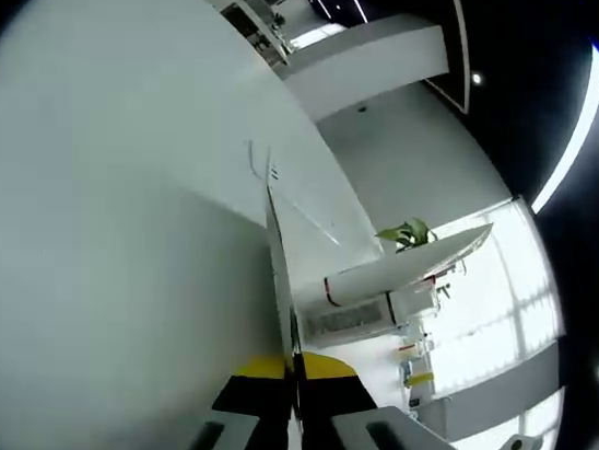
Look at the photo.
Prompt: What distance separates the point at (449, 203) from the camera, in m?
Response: 2.169 m

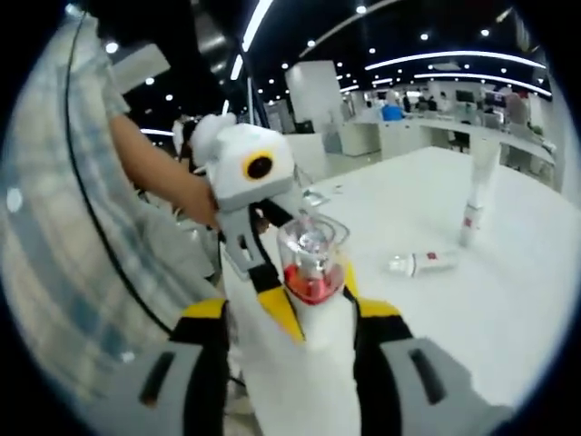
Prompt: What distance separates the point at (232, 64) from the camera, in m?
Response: 2.942 m

